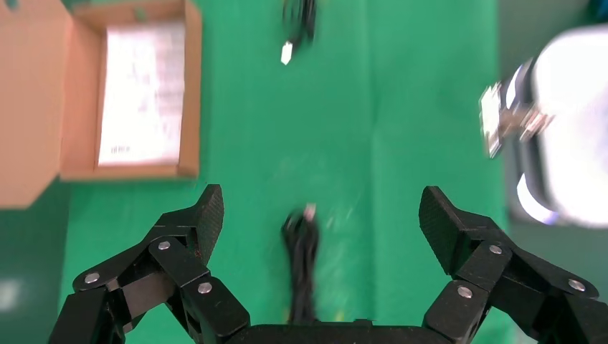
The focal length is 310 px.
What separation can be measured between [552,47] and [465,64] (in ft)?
0.317

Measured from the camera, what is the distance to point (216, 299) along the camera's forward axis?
0.269 feet

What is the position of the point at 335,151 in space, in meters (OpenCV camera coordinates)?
(0.038, -0.030, 0.394)

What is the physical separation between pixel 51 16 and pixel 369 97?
0.450 metres

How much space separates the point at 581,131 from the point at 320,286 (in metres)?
0.346

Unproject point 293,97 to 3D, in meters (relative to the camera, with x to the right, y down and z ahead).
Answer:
(-0.015, -0.103, 0.411)

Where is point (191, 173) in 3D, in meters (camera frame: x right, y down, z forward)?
(-0.148, -0.004, 0.408)

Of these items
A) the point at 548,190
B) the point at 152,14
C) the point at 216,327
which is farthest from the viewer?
the point at 152,14

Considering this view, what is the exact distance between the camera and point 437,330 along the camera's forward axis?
0.072 meters

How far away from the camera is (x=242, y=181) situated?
411 mm

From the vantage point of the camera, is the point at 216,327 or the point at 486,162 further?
the point at 486,162

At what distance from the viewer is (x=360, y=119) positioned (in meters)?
0.393

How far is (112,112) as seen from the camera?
450 mm

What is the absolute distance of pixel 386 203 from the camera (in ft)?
1.237

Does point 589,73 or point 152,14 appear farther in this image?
point 152,14

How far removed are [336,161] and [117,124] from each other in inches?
12.54

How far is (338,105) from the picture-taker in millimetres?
400

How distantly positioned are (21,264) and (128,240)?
181mm

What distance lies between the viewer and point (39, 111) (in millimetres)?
411

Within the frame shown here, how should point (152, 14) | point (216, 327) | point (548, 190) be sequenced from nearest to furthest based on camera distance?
1. point (216, 327)
2. point (548, 190)
3. point (152, 14)

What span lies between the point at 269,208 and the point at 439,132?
229 mm

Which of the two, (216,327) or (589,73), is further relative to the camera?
(589,73)

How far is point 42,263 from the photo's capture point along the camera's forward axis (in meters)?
0.451
